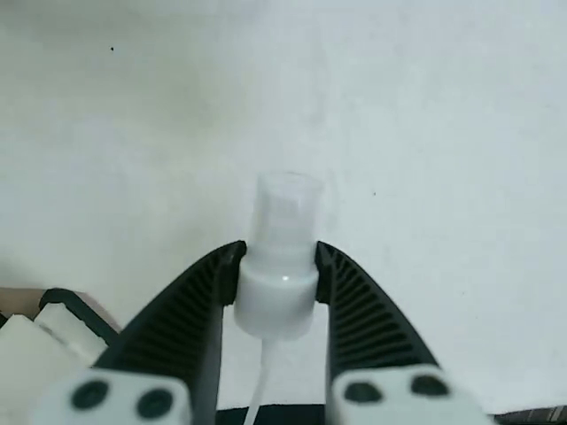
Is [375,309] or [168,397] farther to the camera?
[375,309]

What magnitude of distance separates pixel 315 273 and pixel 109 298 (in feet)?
0.495

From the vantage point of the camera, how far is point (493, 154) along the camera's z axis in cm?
18.2

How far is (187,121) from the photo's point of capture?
0.181 metres

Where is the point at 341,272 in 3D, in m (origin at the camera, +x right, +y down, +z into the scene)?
(0.016, 0.018, 0.122)

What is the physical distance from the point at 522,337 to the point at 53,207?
0.262m

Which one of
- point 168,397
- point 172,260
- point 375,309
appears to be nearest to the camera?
point 168,397

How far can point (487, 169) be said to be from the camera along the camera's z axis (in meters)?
0.185

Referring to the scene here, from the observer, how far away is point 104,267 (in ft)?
0.714

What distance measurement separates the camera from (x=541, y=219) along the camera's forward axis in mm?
194

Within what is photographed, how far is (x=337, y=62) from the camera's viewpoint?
166 mm

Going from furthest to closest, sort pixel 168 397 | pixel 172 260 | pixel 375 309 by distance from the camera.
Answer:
pixel 172 260 → pixel 375 309 → pixel 168 397

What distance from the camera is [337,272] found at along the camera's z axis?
0.399 feet

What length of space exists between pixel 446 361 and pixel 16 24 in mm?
274

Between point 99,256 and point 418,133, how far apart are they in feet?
0.569

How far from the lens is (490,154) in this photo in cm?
18.2

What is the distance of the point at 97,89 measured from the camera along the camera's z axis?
17.7cm

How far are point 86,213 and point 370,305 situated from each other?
0.527 ft

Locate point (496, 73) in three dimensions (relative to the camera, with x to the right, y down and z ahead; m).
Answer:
(0.086, -0.058, 0.167)

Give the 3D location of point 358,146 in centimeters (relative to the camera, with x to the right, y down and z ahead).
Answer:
(3.1, -3.0, 18.3)

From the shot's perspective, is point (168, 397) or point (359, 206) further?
point (359, 206)

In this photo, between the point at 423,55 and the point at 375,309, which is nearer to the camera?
the point at 375,309

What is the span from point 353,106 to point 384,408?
13.1cm
